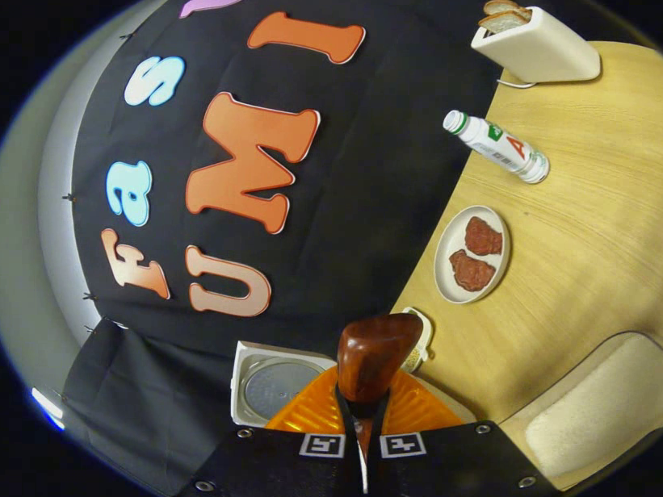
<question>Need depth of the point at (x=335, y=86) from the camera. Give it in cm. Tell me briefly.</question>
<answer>Looking through the camera, the point at (x=335, y=86) is about 50.2 centimeters away.</answer>
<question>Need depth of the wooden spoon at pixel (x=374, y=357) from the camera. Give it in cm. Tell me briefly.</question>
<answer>Looking through the camera, the wooden spoon at pixel (x=374, y=357) is about 8.4 centimeters away.</answer>
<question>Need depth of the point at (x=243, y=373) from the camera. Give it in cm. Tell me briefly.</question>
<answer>Looking through the camera, the point at (x=243, y=373) is about 41.2 centimeters away.</answer>
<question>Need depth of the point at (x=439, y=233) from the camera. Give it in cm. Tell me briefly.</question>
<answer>Looking through the camera, the point at (x=439, y=233) is about 63.1 centimeters away.</answer>
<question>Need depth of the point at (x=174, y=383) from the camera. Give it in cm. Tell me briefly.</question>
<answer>Looking through the camera, the point at (x=174, y=383) is about 82.4 centimeters away.</answer>
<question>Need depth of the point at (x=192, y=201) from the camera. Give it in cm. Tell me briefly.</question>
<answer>Looking through the camera, the point at (x=192, y=201) is about 64.1 centimeters away.</answer>
